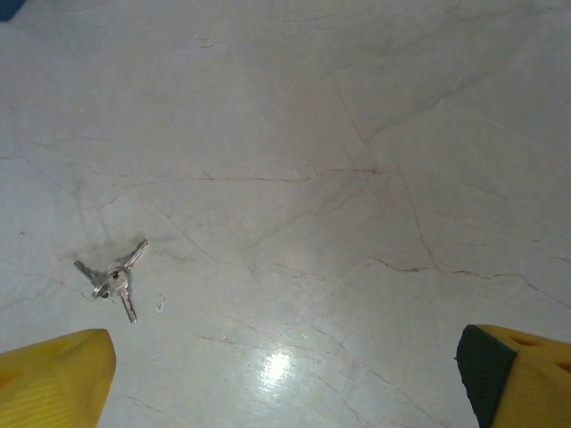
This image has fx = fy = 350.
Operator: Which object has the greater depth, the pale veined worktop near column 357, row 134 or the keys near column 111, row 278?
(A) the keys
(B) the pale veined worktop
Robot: A
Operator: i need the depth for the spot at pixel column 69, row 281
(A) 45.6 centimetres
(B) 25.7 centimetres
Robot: B
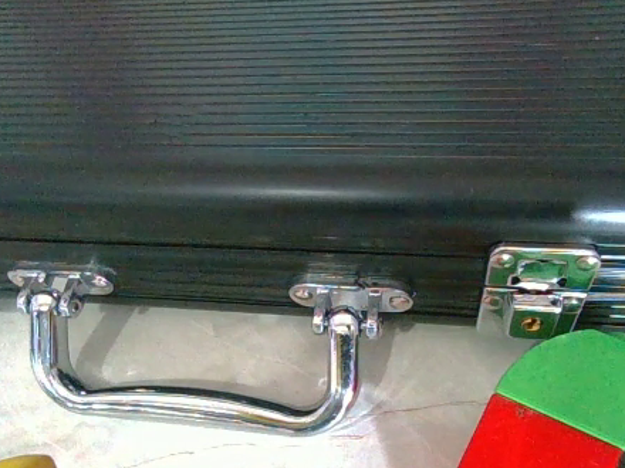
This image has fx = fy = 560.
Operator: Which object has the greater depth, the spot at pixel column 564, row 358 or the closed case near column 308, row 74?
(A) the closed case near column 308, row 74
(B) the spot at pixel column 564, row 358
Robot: A
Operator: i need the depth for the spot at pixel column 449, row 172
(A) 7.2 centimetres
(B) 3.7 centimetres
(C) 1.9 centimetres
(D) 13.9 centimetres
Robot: D
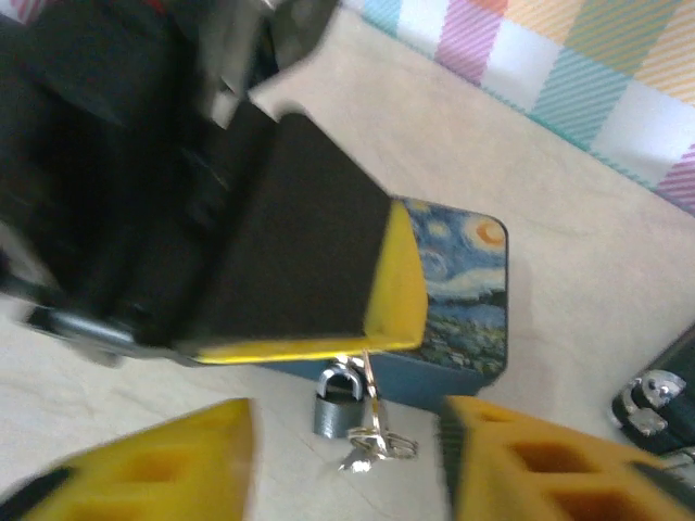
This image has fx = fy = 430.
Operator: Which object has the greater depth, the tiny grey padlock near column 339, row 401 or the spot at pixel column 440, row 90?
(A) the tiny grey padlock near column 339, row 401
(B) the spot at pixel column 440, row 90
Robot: B
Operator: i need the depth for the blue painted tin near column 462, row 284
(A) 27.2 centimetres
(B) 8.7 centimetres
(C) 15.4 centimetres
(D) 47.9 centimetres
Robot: A
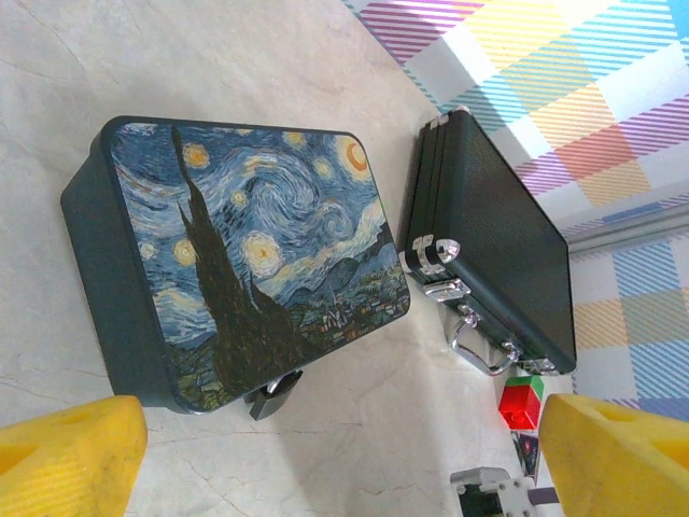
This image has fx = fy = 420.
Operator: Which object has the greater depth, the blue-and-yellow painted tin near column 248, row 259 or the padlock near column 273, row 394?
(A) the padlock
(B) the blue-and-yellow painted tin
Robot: A
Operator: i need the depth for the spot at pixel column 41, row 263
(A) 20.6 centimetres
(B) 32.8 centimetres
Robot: A
